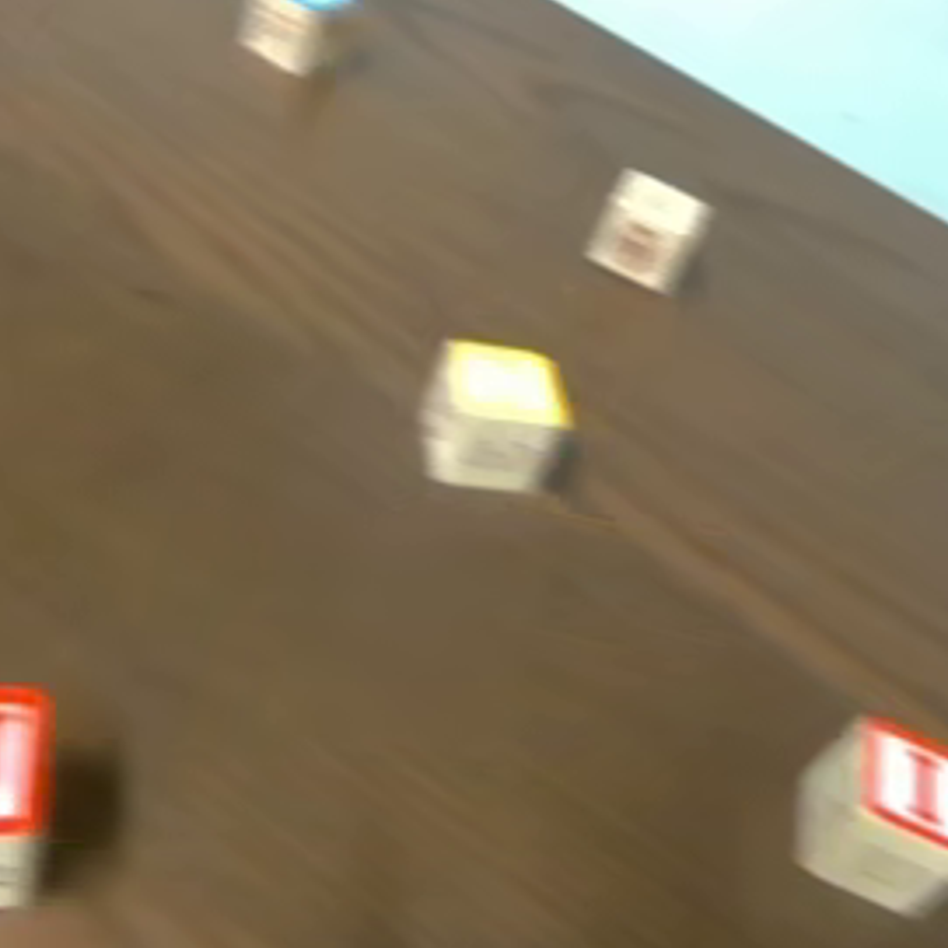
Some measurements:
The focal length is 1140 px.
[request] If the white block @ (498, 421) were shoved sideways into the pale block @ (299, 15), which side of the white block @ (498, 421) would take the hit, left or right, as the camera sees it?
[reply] left
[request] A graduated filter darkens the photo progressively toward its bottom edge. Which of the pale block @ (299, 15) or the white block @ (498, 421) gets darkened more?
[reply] the white block
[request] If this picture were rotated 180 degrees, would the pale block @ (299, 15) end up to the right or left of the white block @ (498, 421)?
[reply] right
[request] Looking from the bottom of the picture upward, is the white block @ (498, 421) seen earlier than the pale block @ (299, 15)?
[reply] yes
